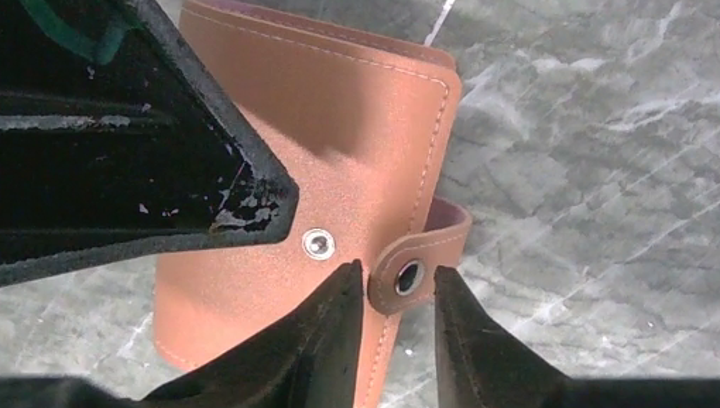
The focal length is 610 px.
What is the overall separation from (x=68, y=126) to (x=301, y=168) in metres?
0.068

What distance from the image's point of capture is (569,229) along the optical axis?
0.593 feet

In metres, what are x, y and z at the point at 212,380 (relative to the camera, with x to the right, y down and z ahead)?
(-0.018, 0.022, 0.080)

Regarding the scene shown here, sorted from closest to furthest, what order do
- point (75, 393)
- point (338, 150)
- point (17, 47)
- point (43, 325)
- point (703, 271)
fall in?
point (75, 393), point (17, 47), point (338, 150), point (703, 271), point (43, 325)

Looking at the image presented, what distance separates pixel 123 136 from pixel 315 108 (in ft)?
0.191

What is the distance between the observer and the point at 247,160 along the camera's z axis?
0.115 m

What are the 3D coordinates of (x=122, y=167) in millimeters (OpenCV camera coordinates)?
(-38, -6, 103)

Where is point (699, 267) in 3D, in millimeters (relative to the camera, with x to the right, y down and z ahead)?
(104, 19, 178)

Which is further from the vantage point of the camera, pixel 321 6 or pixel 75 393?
pixel 321 6

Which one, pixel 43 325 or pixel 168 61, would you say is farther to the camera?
pixel 43 325

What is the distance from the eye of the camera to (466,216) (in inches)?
6.78

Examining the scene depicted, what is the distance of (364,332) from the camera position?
16.4cm

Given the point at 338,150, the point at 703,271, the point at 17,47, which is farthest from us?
the point at 703,271

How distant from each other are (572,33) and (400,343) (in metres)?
0.111

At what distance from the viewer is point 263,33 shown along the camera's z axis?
0.489 feet

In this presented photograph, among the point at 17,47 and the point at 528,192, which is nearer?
the point at 17,47

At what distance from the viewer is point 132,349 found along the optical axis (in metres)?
0.221

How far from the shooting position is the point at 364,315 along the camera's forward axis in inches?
6.37

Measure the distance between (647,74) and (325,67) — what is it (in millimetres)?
89

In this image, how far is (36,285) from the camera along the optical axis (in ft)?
0.715

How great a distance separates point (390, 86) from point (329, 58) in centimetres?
1.6

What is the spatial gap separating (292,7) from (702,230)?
0.446 feet

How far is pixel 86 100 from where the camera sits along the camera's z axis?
9.5cm
